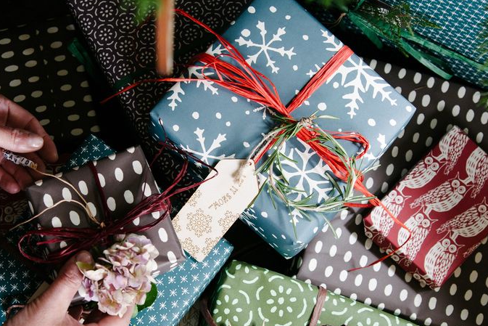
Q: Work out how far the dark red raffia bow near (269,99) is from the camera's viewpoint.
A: 63.9 cm
